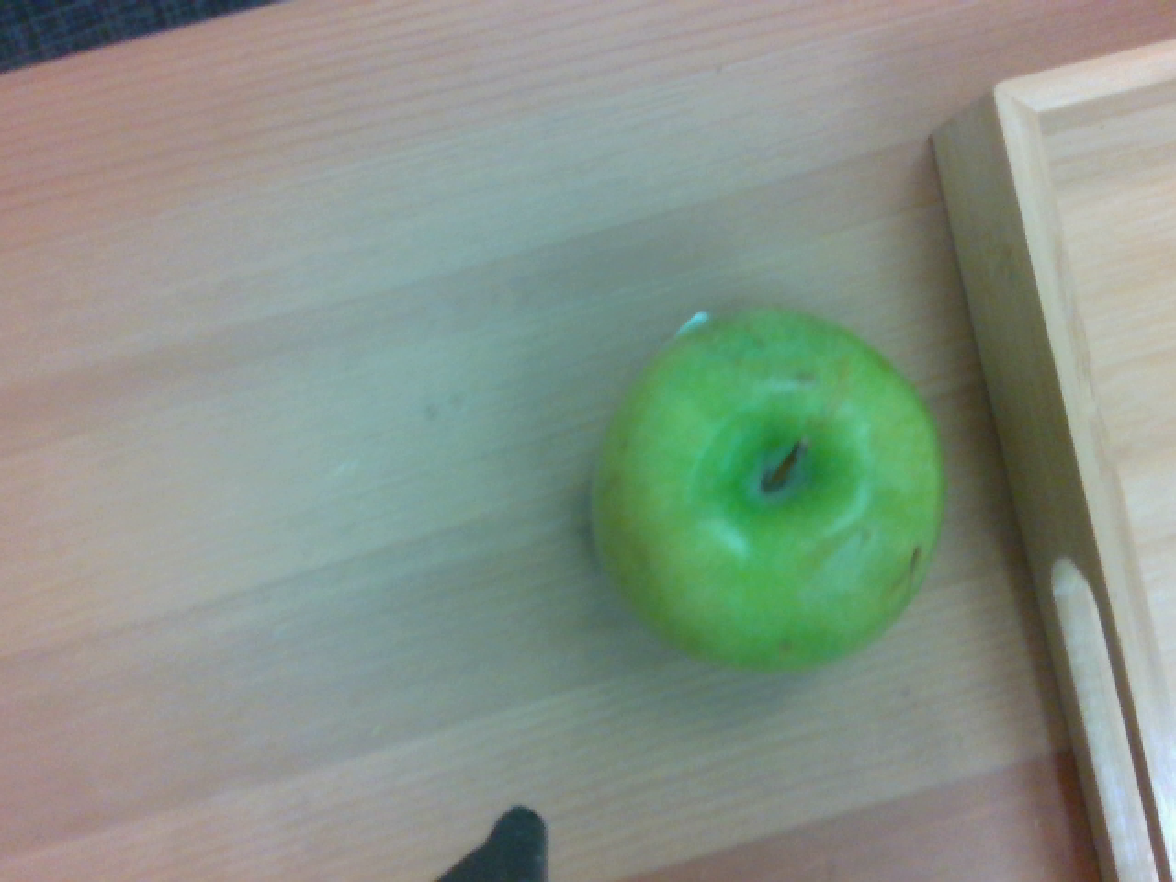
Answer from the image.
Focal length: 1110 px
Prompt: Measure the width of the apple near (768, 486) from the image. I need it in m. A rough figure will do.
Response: I'd estimate 0.06 metres.

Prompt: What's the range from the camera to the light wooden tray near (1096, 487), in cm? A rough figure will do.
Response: 22 centimetres or so.

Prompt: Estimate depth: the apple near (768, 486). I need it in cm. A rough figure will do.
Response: The depth is 20 centimetres.

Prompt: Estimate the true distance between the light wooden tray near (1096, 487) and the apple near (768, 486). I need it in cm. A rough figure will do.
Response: Estimated: 7 centimetres.

